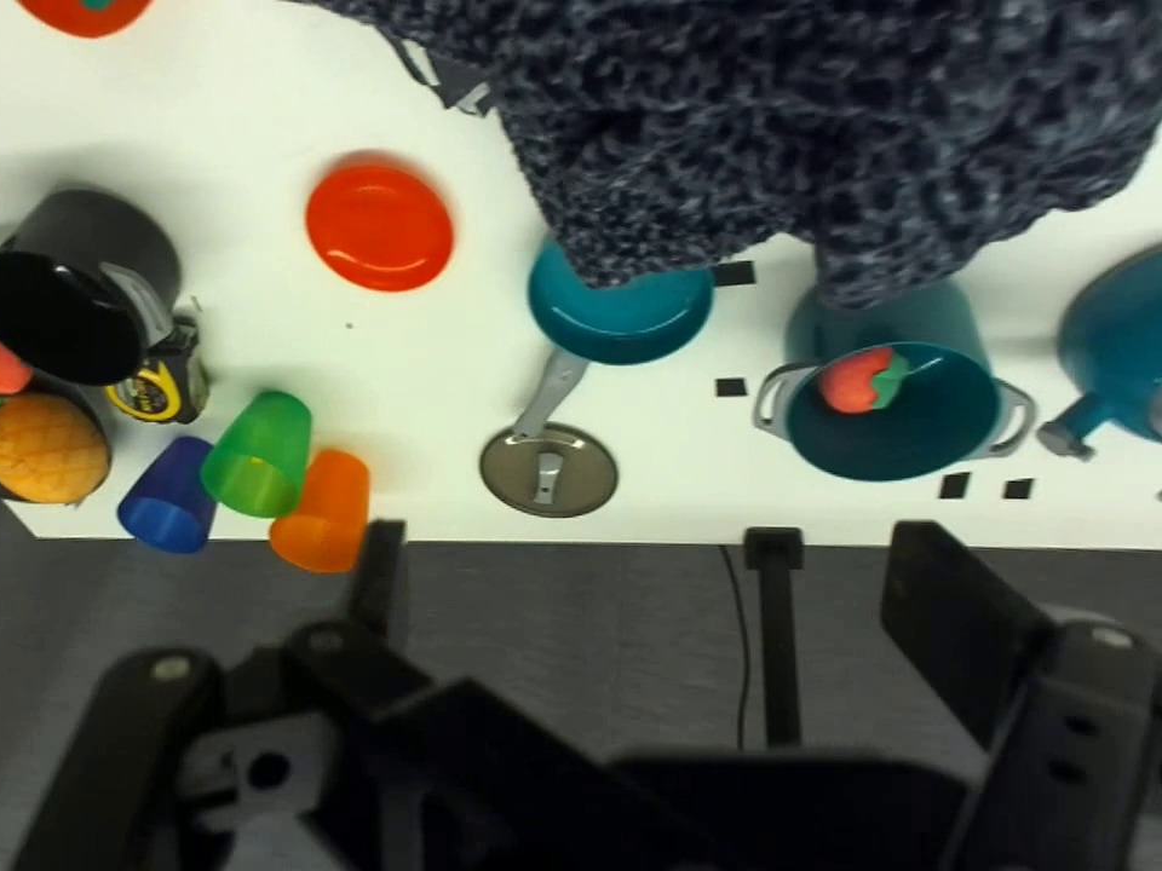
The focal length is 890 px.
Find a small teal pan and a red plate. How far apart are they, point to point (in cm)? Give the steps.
Small teal pan: at (630, 319), depth ≈ 58.3 cm
Red plate: at (378, 224), depth ≈ 56.5 cm
Gap across the image ≈ 17.4 cm
Depth gap = 58.3 - 56.5 = 1.8 cm
Total distance = √(gap across the image² + depth gap²) = √(17.4² + 1.8²) = 17.5 cm
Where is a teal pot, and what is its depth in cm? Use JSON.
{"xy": [889, 424], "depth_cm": 55.5}
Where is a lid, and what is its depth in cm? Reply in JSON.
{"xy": [547, 472], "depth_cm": 72.5}
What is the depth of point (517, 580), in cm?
126.0
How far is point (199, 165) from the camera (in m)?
0.567
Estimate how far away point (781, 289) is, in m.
0.556
